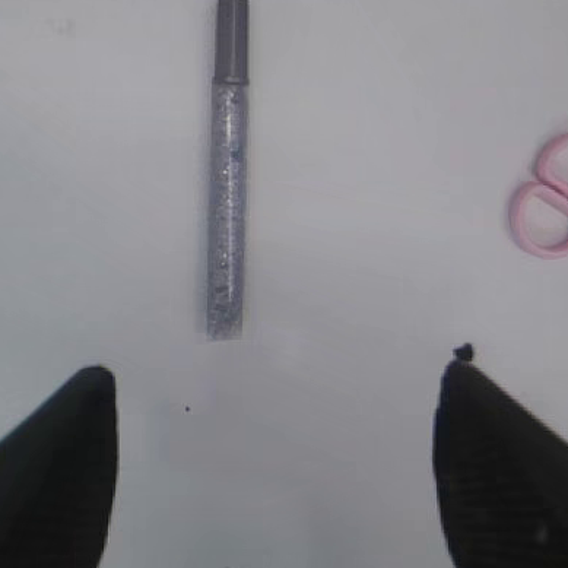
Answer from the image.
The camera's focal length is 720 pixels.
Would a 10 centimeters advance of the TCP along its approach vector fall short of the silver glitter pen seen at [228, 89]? Yep.
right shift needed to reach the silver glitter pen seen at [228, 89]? Nope.
